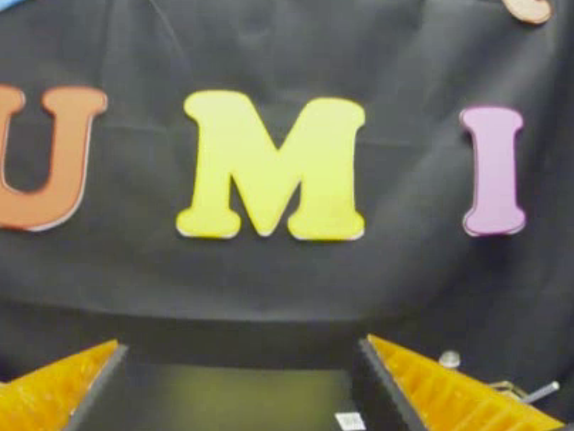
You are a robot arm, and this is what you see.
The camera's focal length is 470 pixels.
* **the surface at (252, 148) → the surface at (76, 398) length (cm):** 75
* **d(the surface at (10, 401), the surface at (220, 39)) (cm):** 86
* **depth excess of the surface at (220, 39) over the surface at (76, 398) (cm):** 72
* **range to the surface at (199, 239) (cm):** 80
